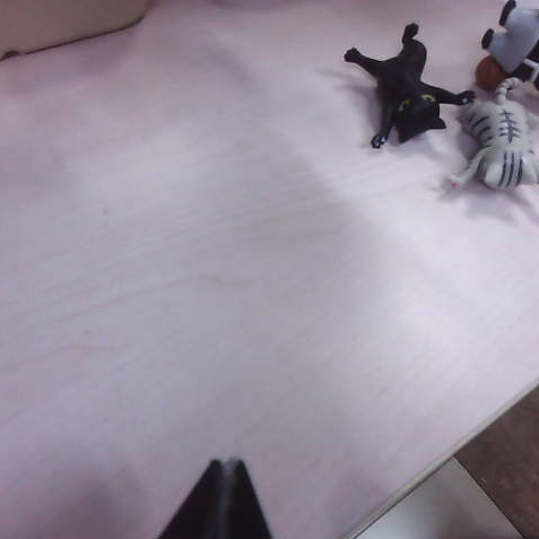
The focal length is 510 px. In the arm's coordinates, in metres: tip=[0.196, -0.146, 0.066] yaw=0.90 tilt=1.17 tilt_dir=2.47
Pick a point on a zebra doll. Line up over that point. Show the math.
Zebra doll: pixel (504, 163)
Spot straight below the gripper: (242, 536)
Error right in the image ~ 0.095 m
Error up in the image ~ 0.129 m
Image right, in the arm's axes = (cos(yaw), sin(yaw)) = (cos(0.90), sin(0.90)) = (0.622, 0.783)
Image up, in the arm's axes = (-sin(yaw), cos(yaw)) = (-0.783, 0.622)
Move = error right * image right + error up * image up = 0.095 * (0.622, 0.783) + 0.129 * (-0.783, 0.622) = (-0.042, 0.155) m
Target = tip + move = (0.196, -0.146) + (-0.042, 0.155) = (0.154, 0.009) m
Length of the move = sqrt((-0.042)**2 + 0.155**2) = 0.161 m
Already lined up (within 0.02 m)? 0.161 >= 0.02, so no
